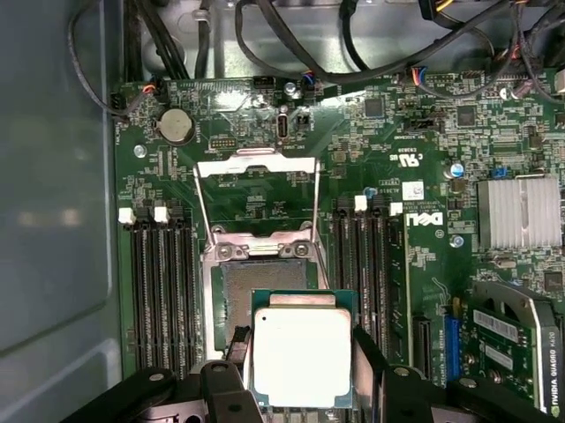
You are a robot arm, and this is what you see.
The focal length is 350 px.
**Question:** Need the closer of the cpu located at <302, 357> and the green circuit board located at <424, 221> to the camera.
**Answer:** The cpu.

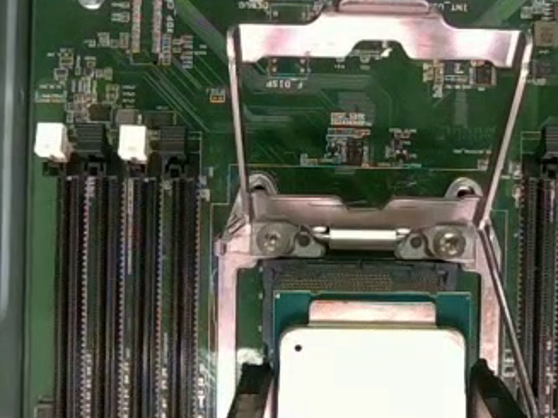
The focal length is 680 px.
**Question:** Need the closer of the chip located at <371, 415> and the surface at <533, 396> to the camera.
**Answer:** The chip located at <371, 415>.

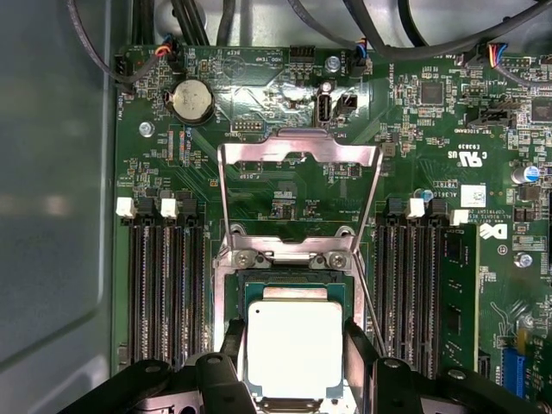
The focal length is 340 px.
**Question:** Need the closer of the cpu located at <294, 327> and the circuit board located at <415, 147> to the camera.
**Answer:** The cpu.

